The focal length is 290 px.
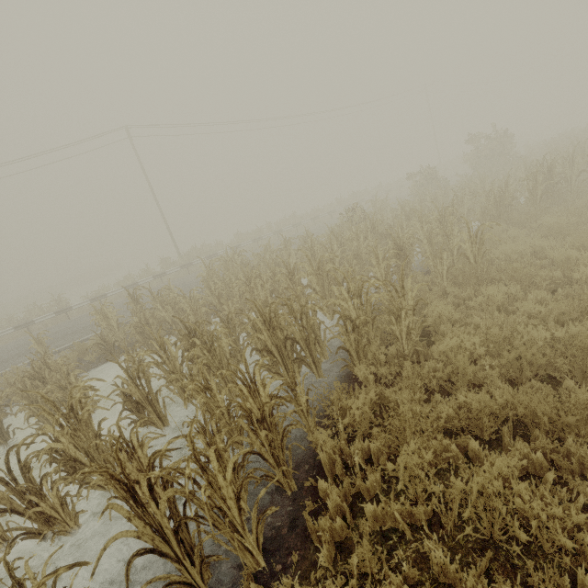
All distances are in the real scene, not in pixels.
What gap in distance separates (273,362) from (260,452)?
2669 millimetres

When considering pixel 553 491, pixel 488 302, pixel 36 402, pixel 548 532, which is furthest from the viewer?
pixel 36 402

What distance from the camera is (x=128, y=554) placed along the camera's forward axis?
145 inches

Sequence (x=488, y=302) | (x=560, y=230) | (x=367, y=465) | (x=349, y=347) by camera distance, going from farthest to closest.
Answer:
(x=560, y=230) > (x=488, y=302) > (x=349, y=347) > (x=367, y=465)

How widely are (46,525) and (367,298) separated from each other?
570 cm

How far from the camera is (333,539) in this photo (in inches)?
116

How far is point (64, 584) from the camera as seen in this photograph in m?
3.62

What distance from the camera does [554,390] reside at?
3.86 meters

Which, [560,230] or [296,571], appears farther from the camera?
[560,230]

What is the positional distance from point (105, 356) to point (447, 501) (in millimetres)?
11223

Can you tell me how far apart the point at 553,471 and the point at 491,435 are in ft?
2.67

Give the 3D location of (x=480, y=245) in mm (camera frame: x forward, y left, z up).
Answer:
(6633, -4197, 1088)

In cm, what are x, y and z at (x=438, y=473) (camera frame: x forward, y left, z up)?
(330, -162, -202)

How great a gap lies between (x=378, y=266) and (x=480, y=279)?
2251mm

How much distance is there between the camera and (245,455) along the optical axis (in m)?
3.36

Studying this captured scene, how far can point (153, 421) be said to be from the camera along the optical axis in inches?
210

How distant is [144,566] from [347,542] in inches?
96.8

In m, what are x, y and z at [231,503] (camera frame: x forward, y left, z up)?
(2.77, 0.58, -1.97)

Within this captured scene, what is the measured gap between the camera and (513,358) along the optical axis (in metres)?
4.03

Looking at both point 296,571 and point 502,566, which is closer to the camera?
point 502,566

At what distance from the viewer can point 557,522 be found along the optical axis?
213 cm

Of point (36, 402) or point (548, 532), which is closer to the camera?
point (548, 532)

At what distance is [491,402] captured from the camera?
3363 millimetres
